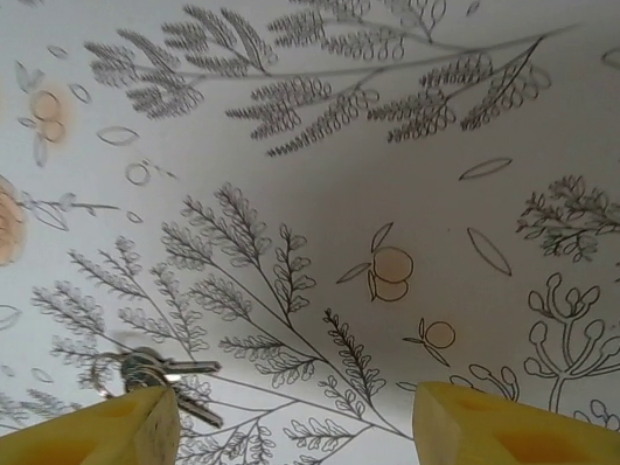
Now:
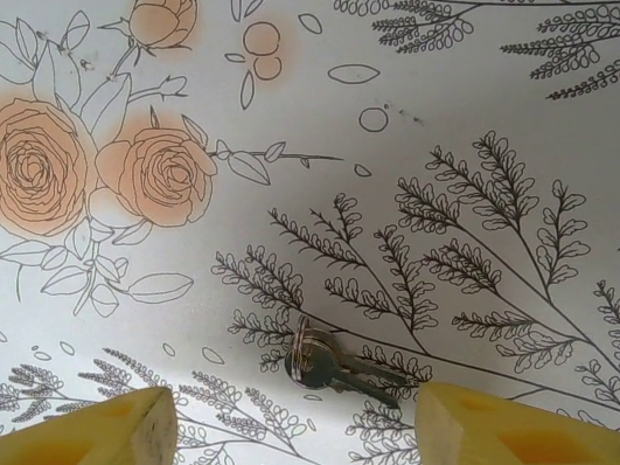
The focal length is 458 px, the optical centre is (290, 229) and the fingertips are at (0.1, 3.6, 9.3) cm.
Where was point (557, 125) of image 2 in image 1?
[276, 178]
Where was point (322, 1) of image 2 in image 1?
[87, 74]
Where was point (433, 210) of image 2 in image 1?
[192, 250]
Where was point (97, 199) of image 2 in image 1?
out of view
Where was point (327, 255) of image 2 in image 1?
[117, 288]
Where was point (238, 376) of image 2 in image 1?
[64, 393]
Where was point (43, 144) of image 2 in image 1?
out of view
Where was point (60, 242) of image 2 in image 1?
out of view
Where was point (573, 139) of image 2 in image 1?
[290, 189]
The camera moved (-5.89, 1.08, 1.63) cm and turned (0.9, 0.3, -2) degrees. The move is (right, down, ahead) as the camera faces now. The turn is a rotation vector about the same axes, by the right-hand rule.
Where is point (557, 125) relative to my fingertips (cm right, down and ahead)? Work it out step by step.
Match in image 1: (276, 178)
Lens distortion: small
Corrected for the turn = (276, 178) rotated by (-0.9, -0.3, 2) degrees = (275, 185)
Parallax in x = 275 - 557 = -282 px
Pixels from centre = 275 - 290 = -15 px
Depth = (focal length × move right - pixels from centre × move ahead) / parallax = (458 × (-5.89) - (-15) × 1.63) / (-282) = (-2697.62 - (-24.45)) / (-282) = -2673.17 / (-282) = 9.5 cm
Right of the camera = (x - centre x) × depth / focal length = (557 - 290) × 9.5 / 458 = 5.5 cm
Down from the camera = (y - centre y) × depth / focal length = (125 - 229) × 9.5 / 458 = -2.2 cm
Offset = (right, down, depth) - fingertips = (5.5, -2.2, 9.5) - (0.1, 3.6, 9.3) = (5.4, -5.8, 0.2) cm
Between the fingers? no
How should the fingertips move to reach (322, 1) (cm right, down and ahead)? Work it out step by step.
Match in image 1: (87, 74)
Lens distortion: small
Corrected for the turn = (87, 74) rotated by (-0.9, -0.3, 2) degrees = (91, 75)
Parallax in x = 91 - 322 = -231 px
Pixels from centre = 91 - 290 = -199 px
Depth = (focal length × move right - pixels from centre × move ahead) / parallax = (458 × (-5.89) - (-199) × 1.63) / (-231) = (-2697.62 - (-324.37)) / (-231) = -2373.25 / (-231) = 10.3 cm
Right of the camera = (x - centre x) × depth / focal length = (322 - 290) × 10.3 / 458 = 0.7 cm
Down from the camera = (y - centre y) × depth / focal length = (1 - 229) × 10.3 / 458 = -5.1 cm
Offset = (right, down, depth) - fingertips = (0.7, -5.1, 10.3) - (0.1, 3.6, 9.3) = (0.6, -8.7, 1.0) cm
Between the fingers? no
